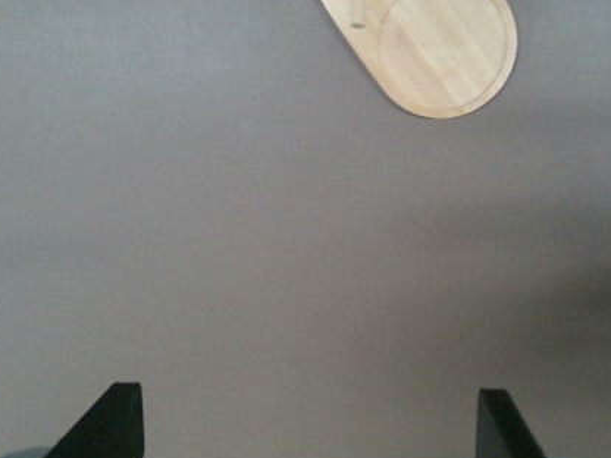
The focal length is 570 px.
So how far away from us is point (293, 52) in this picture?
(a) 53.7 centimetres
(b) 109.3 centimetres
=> (a)
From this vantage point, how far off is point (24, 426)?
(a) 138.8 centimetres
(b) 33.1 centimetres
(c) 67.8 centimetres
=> (c)
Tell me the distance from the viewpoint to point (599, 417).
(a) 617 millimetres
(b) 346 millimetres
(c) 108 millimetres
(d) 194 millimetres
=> (a)
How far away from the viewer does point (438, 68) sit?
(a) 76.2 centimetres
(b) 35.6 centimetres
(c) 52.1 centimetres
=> (c)
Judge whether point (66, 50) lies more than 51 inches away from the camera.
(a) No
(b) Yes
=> (a)
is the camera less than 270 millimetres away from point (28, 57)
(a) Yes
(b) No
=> (b)
